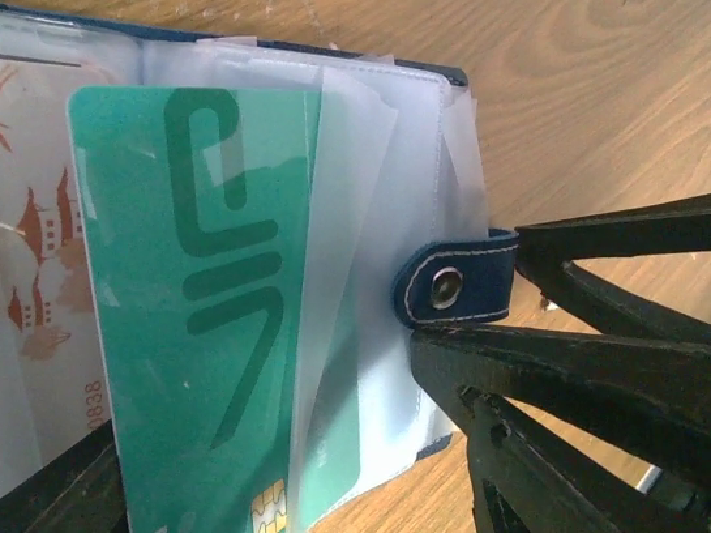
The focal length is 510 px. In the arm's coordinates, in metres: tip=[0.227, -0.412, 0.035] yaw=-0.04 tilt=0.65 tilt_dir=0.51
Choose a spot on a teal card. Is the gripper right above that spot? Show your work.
Teal card: at (195, 175)
Spot straight below the gripper: (305, 420)
Gap right in the image ~ -0.022 m
Gap up in the image ~ 0.047 m
Image right, in the arm's axes = (cos(yaw), sin(yaw)) = (cos(-0.04), sin(-0.04)) = (0.999, -0.040)
Image up, in the arm's axes = (-sin(yaw), cos(yaw)) = (0.040, 0.999)
Move = gap right * image right + gap up * image up = -0.022 * (0.999, -0.040) + 0.047 * (0.040, 0.999) = (-0.020, 0.048) m
Goal = tip + move = (0.227, -0.412) + (-0.020, 0.048) = (0.207, -0.364) m
Distance to move = sqrt((-0.020)**2 + 0.048**2) = 0.052 m
Lined up (within 0.02 m)? 0.052 >= 0.02, so no
